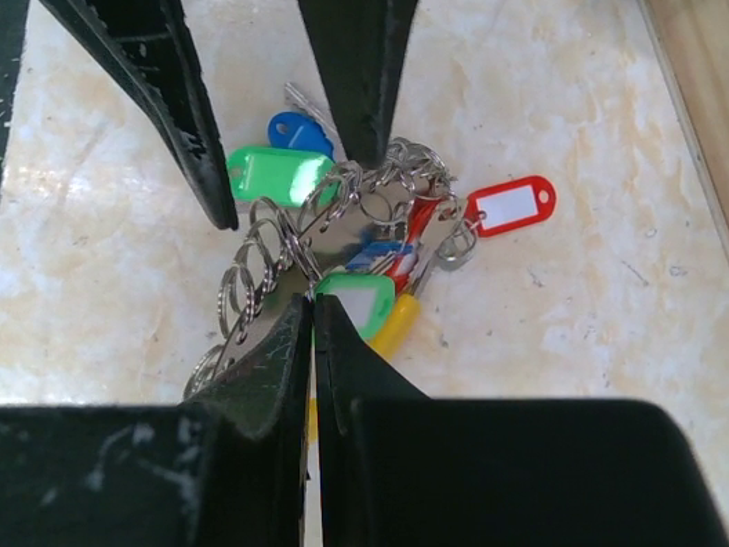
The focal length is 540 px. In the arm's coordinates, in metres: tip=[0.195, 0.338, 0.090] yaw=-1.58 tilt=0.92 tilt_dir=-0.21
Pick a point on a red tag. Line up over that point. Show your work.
Red tag: pixel (507, 206)
Spot straight below the gripper: (272, 283)
Offset right in the image ≈ 0.108 m
Offset up in the image ≈ 0.034 m
Image right, in the arm's axes = (cos(yaw), sin(yaw)) = (cos(-1.58), sin(-1.58)) = (-0.009, -1.000)
Image up, in the arm's axes = (-sin(yaw), cos(yaw)) = (1.000, -0.009)
Move = offset right * image right + offset up * image up = 0.108 * (-0.009, -1.000) + 0.034 * (1.000, -0.009) = (0.033, -0.108) m
New position = tip + move = (0.195, 0.338) + (0.033, -0.108) = (0.228, 0.230) m
Length of the move = sqrt(0.033^2 + (-0.108)^2) = 0.113 m
Lined up before moving (within 0.02 m)? 0.113 >= 0.02, so no
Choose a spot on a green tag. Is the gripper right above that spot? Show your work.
Green tag: pixel (366, 296)
Spot straight below the gripper: (272, 283)
Offset right in the image ≈ 0.021 m
Offset up in the image ≈ 0.000 m
Image right, in the arm's axes = (cos(yaw), sin(yaw)) = (cos(-1.58), sin(-1.58)) = (-0.009, -1.000)
Image up, in the arm's axes = (-sin(yaw), cos(yaw)) = (1.000, -0.009)
Move = offset right * image right + offset up * image up = 0.021 * (-0.009, -1.000) + 0.000 * (1.000, -0.009) = (0.000, -0.021) m
New position = tip + move = (0.195, 0.338) + (0.000, -0.021) = (0.195, 0.317) m
Length of the move = sqrt(0.000^2 + (-0.021)^2) = 0.021 m
Lined up (within 0.02 m)? 0.021 >= 0.02, so no
